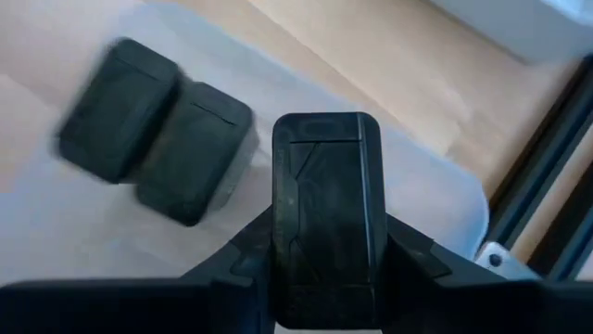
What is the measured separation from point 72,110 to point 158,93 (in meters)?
0.04

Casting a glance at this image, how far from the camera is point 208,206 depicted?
0.13 meters

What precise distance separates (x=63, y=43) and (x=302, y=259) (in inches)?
9.23

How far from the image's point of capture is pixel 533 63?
9.24 inches

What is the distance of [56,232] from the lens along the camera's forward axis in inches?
7.98

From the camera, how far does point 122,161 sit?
0.412ft

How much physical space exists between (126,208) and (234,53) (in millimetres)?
133

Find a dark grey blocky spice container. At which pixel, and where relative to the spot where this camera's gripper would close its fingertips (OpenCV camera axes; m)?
(324, 209), offset (-0.003, -0.007, -0.029)

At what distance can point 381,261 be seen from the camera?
0.08 meters

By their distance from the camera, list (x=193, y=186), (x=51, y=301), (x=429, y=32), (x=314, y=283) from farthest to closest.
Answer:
(x=429, y=32)
(x=193, y=186)
(x=314, y=283)
(x=51, y=301)

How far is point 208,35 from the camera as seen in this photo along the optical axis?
21.4 cm

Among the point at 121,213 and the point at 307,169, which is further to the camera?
the point at 121,213

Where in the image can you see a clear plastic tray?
(56,213)

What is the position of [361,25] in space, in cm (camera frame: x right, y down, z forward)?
(4.9, -10.6, 22.3)

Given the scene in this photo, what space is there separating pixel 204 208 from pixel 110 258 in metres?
0.13

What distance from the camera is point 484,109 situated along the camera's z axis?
0.23 m

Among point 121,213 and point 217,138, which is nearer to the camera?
point 217,138

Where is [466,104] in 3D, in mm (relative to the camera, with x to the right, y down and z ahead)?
(131, -48, 228)

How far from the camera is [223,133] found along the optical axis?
12.8 centimetres
